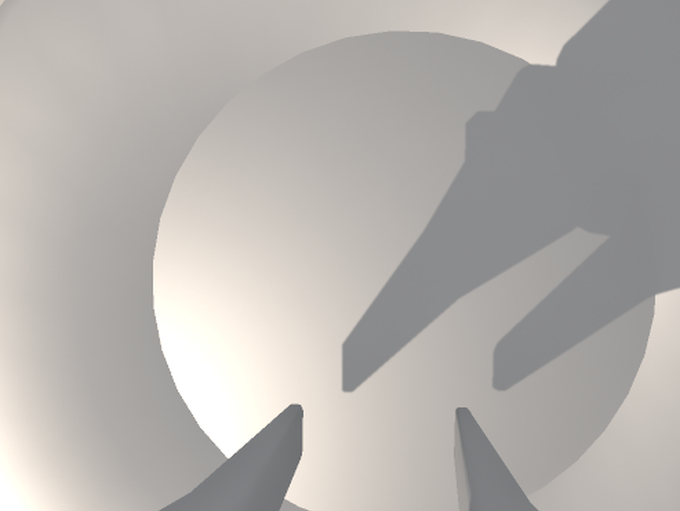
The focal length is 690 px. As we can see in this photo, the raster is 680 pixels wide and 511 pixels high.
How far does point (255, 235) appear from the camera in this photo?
188mm

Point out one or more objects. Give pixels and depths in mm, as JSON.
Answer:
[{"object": "plate", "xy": [397, 227], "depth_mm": 184}]

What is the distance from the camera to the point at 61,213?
18.4 cm

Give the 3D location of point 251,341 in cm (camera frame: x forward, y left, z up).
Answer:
(19.2, 2.3, -2.3)

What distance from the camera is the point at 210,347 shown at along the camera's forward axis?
0.632 feet

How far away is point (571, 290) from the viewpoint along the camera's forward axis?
0.182 m

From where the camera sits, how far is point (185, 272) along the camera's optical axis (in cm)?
19.1

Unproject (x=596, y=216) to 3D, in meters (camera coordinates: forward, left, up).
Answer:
(0.179, -0.069, 0.011)

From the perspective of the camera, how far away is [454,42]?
176mm

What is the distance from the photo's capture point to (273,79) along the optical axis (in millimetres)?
182

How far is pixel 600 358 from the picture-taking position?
0.603ft
